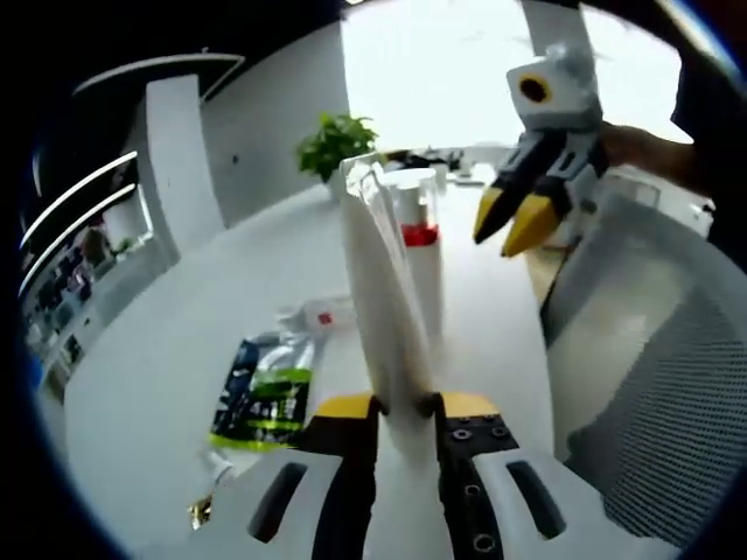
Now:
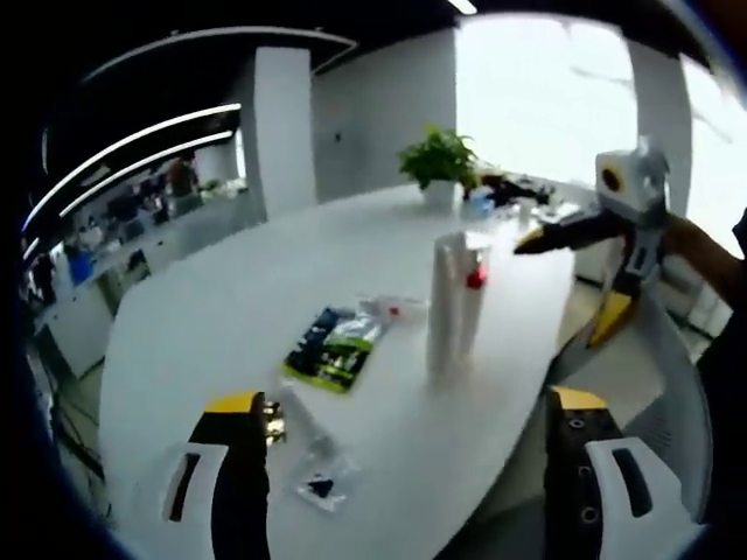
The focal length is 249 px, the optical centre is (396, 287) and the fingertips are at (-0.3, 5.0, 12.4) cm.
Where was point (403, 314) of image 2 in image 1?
[337, 320]
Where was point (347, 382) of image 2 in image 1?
[294, 435]
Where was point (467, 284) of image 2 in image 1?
[409, 241]
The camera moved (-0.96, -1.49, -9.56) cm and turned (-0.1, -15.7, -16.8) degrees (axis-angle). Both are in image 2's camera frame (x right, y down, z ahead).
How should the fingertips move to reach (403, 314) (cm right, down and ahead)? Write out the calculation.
Match in image 1: (337, 320)
Lens distortion: small
Corrected for the turn = (337, 320) rotated by (0.1, 15.7, 16.8) degrees = (399, 310)
Disparity in x = 399 - 403 = -4 px, too small to triangulate
Depth ≈ 39.3 cm
Right of the camera = (x - centre x) · depth / focal length = (403 - 396) · 39.3 / 249 = 1.1 cm
Down from the camera = (y - centre y) · depth / focal length = (314 - 287) · 39.3 / 249 = 4.3 cm
From the fingertips = (right, down, depth) - fingertips = (1.1, 4.3, 39.3) - (-0.3, 5.0, 12.4) = (1.4, -0.7, 26.9) cm
Would closing now pinch that exact spot? no
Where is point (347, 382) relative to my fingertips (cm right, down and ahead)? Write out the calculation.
Match in image 1: (294, 435)
Lens distortion: too large to triangulate
Depth ≈ 29.2 cm
Right of the camera ≈ -6.2 cm
Down from the camera ≈ 11.8 cm
From the fingertips = (right, down, depth) - fingertips = (-6.2, 11.8, 29.2) - (-0.3, 5.0, 12.4) = (-5.9, 6.8, 16.8) cm
Would closing now pinch that exact spot? no
